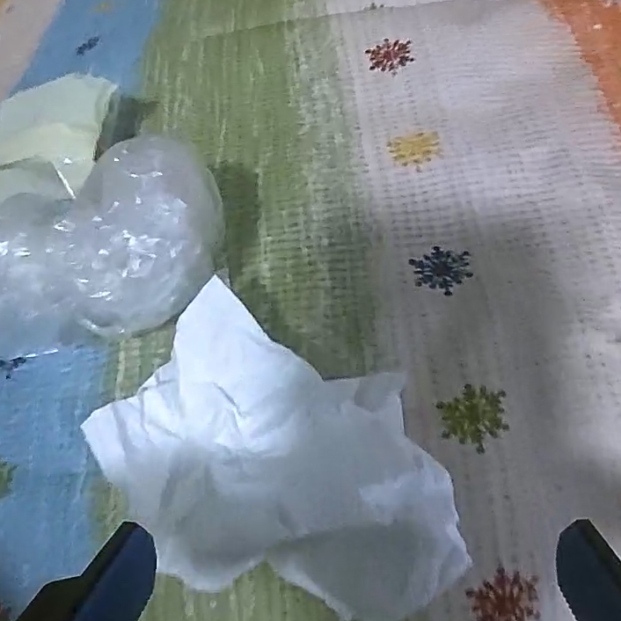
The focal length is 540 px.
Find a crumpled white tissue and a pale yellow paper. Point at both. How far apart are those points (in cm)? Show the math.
Crumpled white tissue: pixel (272, 461), depth ≈ 15.0 cm
Pale yellow paper: pixel (43, 125), depth ≈ 19.5 cm
Difference across the image ≈ 18.2 cm
Depth difference = 19.5 - 15.0 = 4.5 cm
Straight-line distance = √(difference across the image² + depth difference²) = √(18.2² + 4.5²) = 18.7 cm
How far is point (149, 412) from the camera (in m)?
0.16
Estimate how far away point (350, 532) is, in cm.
13.6
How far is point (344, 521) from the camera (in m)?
0.14
